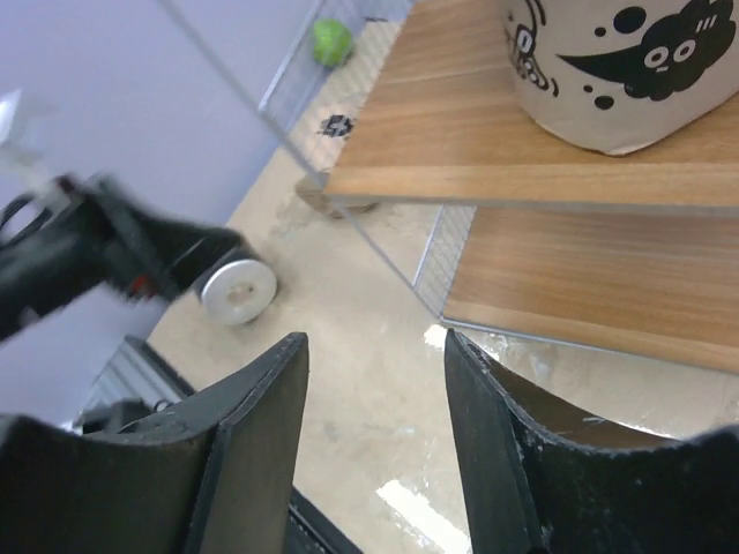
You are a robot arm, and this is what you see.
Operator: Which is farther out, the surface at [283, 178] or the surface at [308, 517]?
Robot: surface at [283, 178]
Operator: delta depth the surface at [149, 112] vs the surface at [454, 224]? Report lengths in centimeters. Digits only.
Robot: 11.1
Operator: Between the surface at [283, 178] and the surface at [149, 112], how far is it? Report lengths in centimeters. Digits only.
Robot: 21.6
